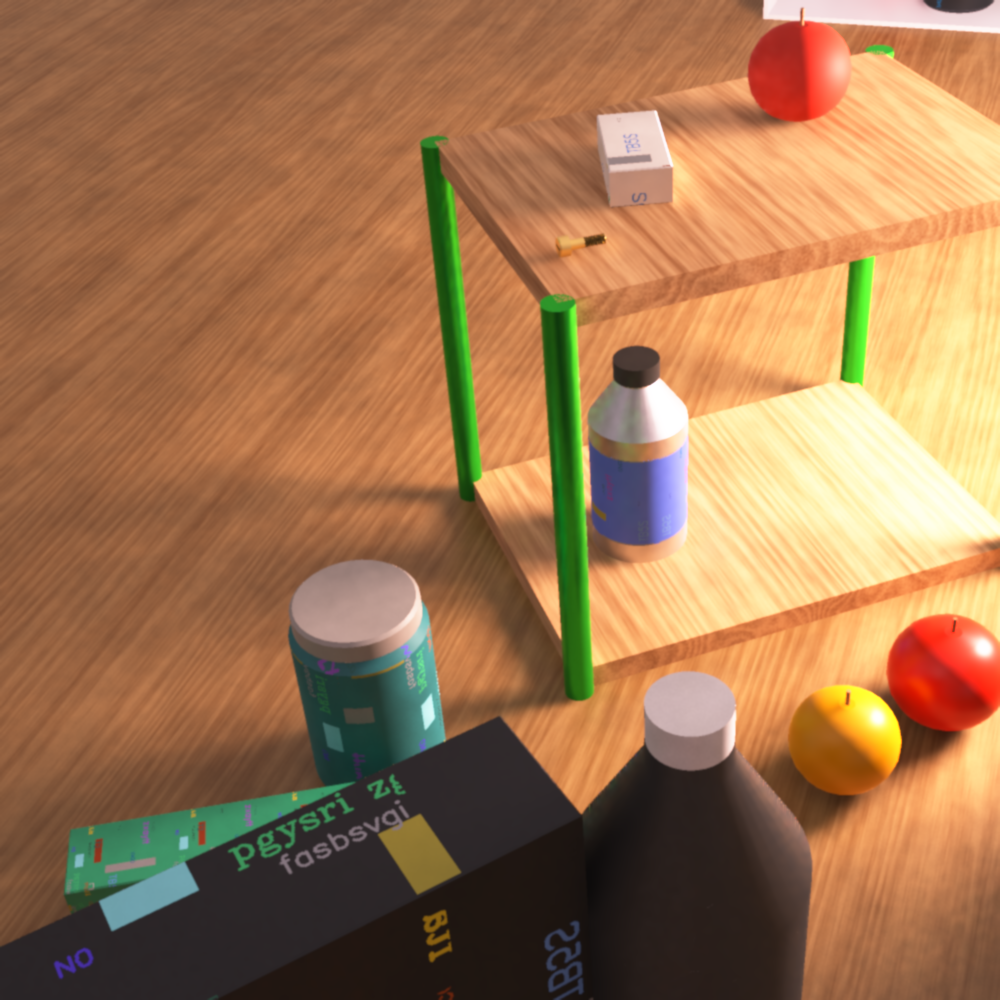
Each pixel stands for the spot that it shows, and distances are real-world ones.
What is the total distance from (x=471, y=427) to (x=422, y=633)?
0.882 ft

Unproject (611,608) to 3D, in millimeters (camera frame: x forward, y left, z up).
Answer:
(968, -73, -71)

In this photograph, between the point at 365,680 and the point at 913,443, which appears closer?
the point at 365,680

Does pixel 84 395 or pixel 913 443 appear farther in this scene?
pixel 84 395

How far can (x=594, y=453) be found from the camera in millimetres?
969

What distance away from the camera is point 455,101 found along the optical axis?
1.70 meters

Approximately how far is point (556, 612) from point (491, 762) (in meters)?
0.47

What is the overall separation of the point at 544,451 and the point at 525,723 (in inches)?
11.31

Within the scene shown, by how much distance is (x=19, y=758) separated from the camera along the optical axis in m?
0.92

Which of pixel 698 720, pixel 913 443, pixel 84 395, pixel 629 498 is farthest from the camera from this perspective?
pixel 84 395

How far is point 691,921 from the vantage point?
499mm

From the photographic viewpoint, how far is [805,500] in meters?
1.04

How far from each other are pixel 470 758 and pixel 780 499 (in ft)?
1.92

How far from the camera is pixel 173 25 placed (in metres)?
1.98

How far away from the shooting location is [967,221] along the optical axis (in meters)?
0.82

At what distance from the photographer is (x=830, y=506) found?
3.397 feet

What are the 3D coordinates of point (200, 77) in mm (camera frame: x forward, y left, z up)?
(1818, 367, 518)

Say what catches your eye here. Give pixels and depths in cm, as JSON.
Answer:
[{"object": "box", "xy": [634, 159], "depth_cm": 84.2}, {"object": "bottle", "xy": [638, 462], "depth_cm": 95.1}]
